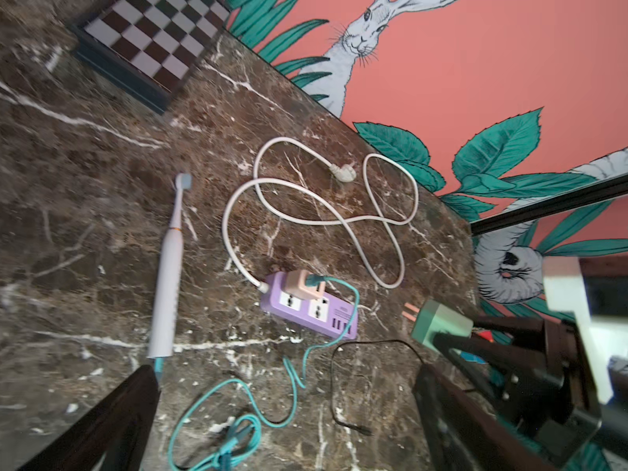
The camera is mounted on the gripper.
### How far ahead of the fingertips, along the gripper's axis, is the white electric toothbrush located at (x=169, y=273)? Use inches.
~7.3 in

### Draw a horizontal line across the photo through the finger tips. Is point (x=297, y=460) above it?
no

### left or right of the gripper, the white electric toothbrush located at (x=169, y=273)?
left

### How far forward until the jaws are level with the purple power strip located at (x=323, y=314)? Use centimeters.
~22.9 cm

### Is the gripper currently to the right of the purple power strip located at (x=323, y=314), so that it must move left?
no

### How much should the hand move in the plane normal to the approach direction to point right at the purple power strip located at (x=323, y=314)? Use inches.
2.3 in to the right and 7.6 in down

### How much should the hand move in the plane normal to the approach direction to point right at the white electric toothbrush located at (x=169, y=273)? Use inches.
5.2 in to the left and 3.6 in down

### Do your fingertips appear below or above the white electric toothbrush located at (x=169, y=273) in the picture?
below

